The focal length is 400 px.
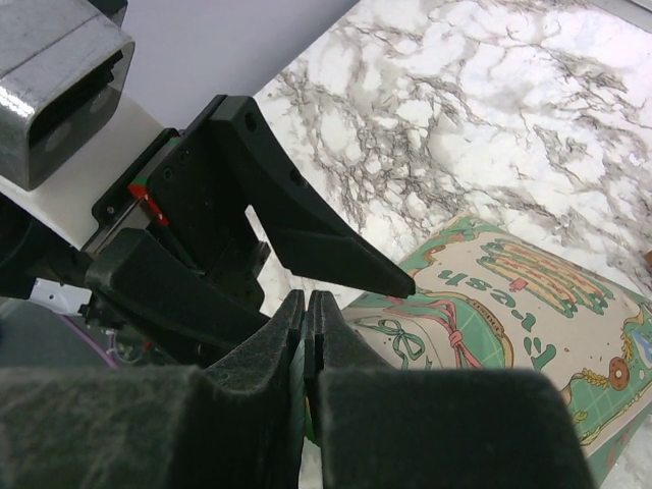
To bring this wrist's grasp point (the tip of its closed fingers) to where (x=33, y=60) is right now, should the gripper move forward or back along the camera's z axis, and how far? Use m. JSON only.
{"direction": "back", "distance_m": 0.057}

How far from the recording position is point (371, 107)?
60.3 cm

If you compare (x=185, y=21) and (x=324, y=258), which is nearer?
(x=324, y=258)

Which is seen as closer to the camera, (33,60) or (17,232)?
(33,60)

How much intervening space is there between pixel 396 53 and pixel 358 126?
0.441 feet

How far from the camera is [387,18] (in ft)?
2.128

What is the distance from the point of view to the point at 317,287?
0.541 meters

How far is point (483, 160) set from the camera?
50.0 cm

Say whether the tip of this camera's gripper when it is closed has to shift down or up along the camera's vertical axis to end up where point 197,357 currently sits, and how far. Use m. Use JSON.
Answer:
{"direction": "down", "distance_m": 0.026}

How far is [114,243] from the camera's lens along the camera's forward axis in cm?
12.3

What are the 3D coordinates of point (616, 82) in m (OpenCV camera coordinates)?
(0.337, -0.192, 0.462)

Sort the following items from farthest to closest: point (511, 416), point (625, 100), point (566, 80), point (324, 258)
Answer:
point (566, 80) > point (625, 100) > point (324, 258) > point (511, 416)

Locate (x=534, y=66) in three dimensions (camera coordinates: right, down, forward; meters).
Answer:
(0.267, -0.232, 0.512)

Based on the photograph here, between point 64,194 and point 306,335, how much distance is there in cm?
9.4

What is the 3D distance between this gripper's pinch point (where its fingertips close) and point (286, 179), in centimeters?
5.5

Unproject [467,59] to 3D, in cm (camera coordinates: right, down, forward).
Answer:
(19.6, -26.2, 55.9)

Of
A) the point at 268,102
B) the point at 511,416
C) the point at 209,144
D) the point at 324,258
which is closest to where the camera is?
the point at 511,416

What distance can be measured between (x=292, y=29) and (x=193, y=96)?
212mm

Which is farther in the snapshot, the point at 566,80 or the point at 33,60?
the point at 566,80

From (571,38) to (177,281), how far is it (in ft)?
1.926

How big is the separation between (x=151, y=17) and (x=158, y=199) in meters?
0.582

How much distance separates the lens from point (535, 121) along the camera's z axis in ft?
1.602

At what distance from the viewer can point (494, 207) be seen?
47.5cm

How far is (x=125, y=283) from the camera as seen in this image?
0.119 meters

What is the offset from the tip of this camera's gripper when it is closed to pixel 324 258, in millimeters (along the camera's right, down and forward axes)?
(5, -12, 49)

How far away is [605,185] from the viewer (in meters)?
0.431
